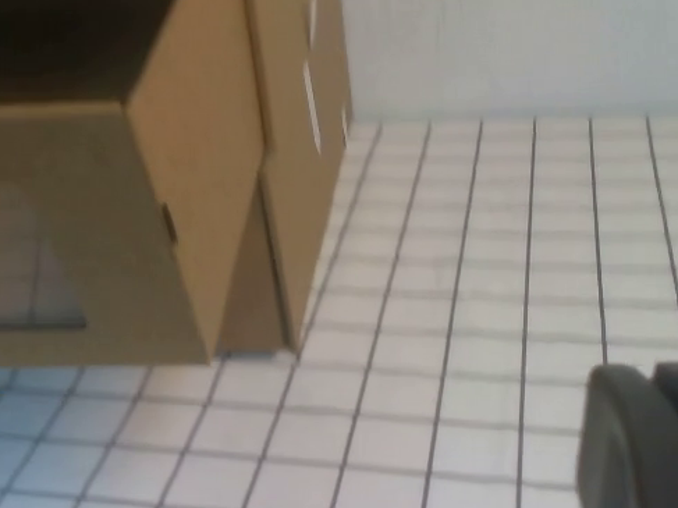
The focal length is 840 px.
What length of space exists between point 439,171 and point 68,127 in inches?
17.86

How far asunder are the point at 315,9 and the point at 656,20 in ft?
0.927

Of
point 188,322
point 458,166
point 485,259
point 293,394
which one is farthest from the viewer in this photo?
point 458,166

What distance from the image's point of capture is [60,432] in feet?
1.635

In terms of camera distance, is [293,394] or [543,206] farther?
[543,206]

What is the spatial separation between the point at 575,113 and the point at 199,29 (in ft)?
1.554

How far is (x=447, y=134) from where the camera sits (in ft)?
2.441

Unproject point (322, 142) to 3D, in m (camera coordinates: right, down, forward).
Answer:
(-0.012, -0.082, 0.618)

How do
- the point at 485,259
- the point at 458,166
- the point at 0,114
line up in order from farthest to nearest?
the point at 458,166
the point at 485,259
the point at 0,114

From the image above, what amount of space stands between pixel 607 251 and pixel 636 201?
0.067 m

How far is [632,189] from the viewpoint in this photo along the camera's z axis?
64.1cm

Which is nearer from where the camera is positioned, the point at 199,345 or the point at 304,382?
the point at 199,345

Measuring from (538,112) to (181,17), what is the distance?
1.584 ft

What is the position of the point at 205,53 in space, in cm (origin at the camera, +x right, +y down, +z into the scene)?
(-5.6, -8.4, 35.2)

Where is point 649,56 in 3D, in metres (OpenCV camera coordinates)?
(0.252, -0.161, 0.697)

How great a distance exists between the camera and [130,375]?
0.532 metres

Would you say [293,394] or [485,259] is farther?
[485,259]

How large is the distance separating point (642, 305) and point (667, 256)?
56 mm

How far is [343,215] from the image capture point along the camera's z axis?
657mm

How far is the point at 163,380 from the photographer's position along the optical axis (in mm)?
524

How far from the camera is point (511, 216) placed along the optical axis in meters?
0.630

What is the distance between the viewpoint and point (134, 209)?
298mm

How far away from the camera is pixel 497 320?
1.759 ft
